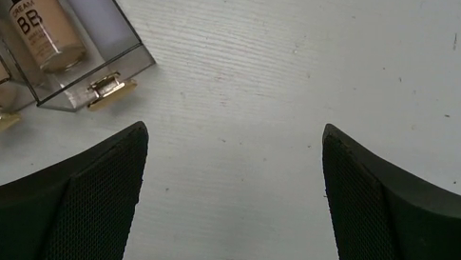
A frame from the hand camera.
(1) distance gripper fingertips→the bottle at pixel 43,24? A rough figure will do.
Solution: 20 cm
